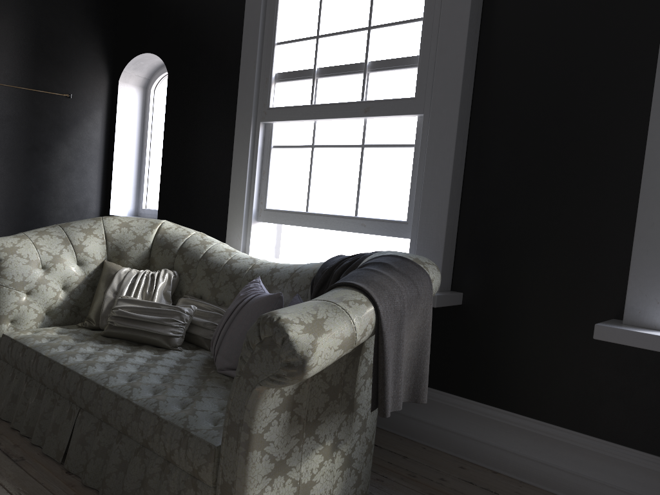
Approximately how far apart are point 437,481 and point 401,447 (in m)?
0.42

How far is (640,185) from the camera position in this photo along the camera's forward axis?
2.65 meters

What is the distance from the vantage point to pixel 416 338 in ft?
7.27

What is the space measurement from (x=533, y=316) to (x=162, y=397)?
1873mm

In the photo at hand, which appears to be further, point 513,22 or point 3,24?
point 3,24

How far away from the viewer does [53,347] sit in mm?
3032

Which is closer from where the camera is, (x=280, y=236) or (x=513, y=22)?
(x=513, y=22)

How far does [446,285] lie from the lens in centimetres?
322

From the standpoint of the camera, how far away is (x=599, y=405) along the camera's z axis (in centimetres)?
276

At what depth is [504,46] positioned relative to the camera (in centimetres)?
307

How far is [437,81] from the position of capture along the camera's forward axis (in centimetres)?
318

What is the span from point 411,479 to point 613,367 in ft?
3.67

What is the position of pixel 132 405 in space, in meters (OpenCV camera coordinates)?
(-0.82, 0.61, 2.38)

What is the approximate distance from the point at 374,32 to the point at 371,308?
222 centimetres

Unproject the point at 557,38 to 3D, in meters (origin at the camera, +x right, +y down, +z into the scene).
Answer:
(1.15, -1.12, 2.90)

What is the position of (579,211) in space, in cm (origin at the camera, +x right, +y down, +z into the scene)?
(123, -23, 282)

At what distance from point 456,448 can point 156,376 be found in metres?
1.68

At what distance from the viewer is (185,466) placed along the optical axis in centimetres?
213

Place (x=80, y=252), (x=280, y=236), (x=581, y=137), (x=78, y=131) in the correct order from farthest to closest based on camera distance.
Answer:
(x=78, y=131) > (x=280, y=236) > (x=80, y=252) > (x=581, y=137)

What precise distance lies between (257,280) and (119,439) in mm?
1103

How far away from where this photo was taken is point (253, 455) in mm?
1911

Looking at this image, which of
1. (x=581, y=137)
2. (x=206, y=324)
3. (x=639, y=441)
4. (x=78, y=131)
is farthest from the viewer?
(x=78, y=131)

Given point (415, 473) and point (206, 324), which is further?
point (206, 324)
